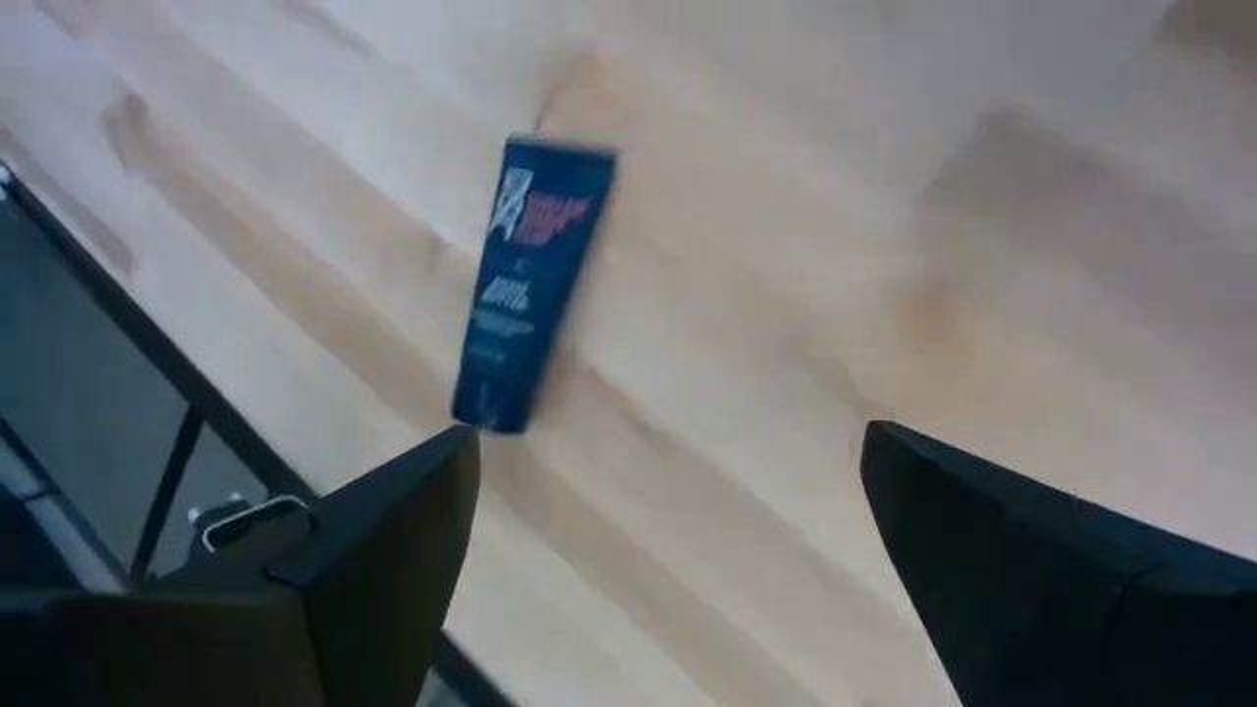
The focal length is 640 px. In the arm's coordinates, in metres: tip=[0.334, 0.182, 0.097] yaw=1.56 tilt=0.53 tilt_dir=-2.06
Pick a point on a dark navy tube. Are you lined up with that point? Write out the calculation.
Dark navy tube: pixel (556, 175)
Where the gripper would land: (810, 377)
Offset right in the picture ≈ -0.085 m
Offset up in the picture ≈ 0.064 m
Picture right, in the arm's axes = (cos(yaw), sin(yaw)) = (cos(1.56), sin(1.56)) = (0.011, 1.000)
Picture up, in the arm's axes = (-sin(yaw), cos(yaw)) = (-1.000, 0.011)
Move = offset right * picture right + offset up * picture up = -0.085 * (0.011, 1.000) + 0.064 * (-1.000, 0.011) = (-0.065, -0.084) m
New position = tip + move = (0.334, 0.182) + (-0.065, -0.084) = (0.269, 0.098) m
Length of the move = sqrt((-0.065)^2 + (-0.084)^2) = 0.106 m
Lined up (within 0.02 m)? 0.106 >= 0.02, so no
